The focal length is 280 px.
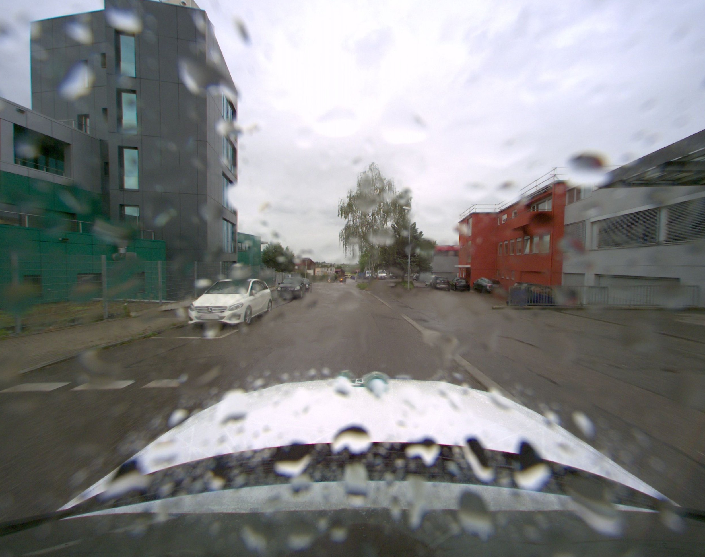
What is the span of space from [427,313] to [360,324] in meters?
3.29

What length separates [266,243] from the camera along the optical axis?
6003cm

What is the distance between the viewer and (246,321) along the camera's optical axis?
930cm

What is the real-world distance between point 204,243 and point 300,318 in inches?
596

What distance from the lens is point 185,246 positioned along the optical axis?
21227mm

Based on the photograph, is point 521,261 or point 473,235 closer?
point 521,261

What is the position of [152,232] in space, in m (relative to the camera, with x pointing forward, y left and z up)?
(20.83, 14.89, 3.39)

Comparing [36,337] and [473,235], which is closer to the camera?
[36,337]

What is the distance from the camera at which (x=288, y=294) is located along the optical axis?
20.2 meters

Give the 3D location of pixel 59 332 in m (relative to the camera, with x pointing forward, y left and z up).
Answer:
(7.65, 7.89, -1.44)

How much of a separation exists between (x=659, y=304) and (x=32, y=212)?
3690cm

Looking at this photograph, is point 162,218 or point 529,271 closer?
point 162,218

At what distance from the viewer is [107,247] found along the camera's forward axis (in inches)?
669

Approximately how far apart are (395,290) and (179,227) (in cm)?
1970

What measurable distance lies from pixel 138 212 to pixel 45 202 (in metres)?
4.84

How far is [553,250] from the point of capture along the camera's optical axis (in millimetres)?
21201

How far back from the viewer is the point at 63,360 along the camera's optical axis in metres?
5.44

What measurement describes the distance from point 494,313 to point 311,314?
23.9ft

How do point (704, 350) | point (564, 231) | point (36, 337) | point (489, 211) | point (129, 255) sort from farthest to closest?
point (489, 211)
point (564, 231)
point (129, 255)
point (36, 337)
point (704, 350)

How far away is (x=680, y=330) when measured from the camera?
23.2ft

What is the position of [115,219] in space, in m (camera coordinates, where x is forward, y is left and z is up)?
(20.41, 17.26, 4.26)

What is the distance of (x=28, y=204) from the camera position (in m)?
17.7

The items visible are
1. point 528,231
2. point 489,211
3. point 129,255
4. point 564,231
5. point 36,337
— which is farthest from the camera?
point 489,211
